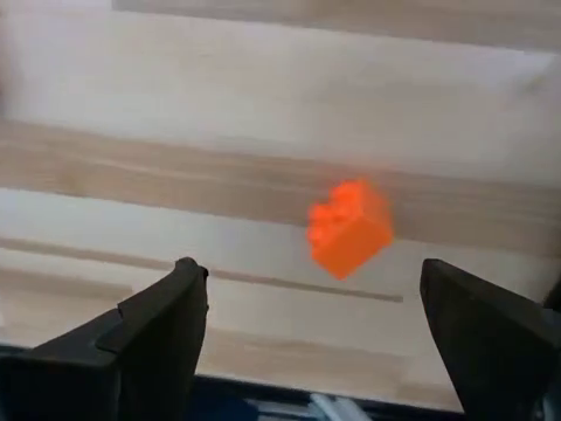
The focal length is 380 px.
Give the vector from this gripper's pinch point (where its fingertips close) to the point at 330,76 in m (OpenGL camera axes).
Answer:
(0.009, 0.072, -0.041)

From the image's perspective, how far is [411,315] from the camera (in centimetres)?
21.9

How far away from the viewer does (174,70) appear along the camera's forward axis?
156mm

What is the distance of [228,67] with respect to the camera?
0.15 metres

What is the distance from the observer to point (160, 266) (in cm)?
22.2

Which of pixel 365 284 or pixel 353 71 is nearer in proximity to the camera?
pixel 353 71

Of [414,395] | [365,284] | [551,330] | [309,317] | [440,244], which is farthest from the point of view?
[414,395]

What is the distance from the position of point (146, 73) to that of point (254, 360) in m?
0.20

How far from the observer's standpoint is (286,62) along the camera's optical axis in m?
0.15

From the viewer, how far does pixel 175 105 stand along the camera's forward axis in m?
0.17

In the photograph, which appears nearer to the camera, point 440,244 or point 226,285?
point 440,244

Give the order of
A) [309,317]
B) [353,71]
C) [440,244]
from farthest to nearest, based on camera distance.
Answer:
[309,317], [440,244], [353,71]

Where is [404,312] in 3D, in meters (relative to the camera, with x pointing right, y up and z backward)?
(0.071, -0.059, -0.219)

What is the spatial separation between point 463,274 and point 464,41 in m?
0.09

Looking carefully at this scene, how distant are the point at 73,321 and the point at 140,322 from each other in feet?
0.78

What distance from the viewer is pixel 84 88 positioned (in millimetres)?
165

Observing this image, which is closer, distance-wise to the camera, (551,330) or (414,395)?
(551,330)

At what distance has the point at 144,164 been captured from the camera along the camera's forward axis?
0.602ft

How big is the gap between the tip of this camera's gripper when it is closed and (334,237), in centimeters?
4.6

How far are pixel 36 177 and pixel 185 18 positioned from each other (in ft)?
0.39

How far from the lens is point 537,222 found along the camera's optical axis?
17.5cm

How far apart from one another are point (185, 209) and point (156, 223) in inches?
0.82

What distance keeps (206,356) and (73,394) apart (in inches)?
9.25

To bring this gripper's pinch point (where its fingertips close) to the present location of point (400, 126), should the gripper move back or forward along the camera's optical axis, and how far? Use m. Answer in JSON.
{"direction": "forward", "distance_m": 0.049}

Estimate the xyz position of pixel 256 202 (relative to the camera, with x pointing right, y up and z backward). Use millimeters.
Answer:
(-12, 4, -188)

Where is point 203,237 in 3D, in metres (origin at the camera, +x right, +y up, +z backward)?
(-0.041, -0.015, -0.206)

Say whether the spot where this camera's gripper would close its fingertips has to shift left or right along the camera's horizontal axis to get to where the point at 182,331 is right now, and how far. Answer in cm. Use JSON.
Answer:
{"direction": "left", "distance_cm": 3.2}
